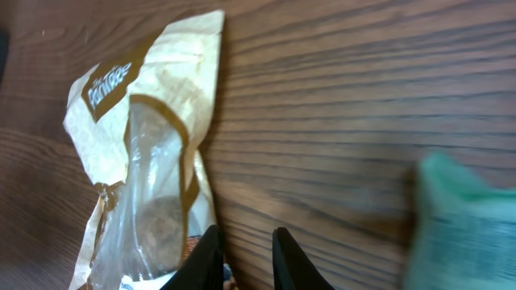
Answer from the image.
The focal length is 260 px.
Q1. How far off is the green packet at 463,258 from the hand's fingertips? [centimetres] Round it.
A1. The gap is 7 cm.

